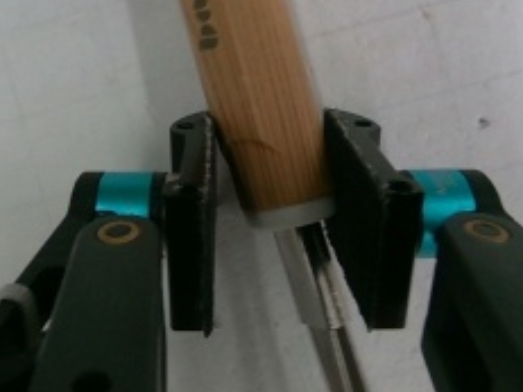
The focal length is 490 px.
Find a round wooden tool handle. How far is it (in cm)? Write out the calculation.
Location: (254, 73)
Opposite edges: (196, 52), (291, 23)
Apparent size = √((291 − 196)² + (52 − 23)²) = 99 px
Physical size ≈ 1.7 cm
Distance = focal length × physical size ÷ apparent size = 490 × 1.7 ÷ 99 = 8.4 cm
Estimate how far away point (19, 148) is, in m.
0.11
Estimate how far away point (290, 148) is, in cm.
8.4
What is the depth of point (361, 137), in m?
0.08
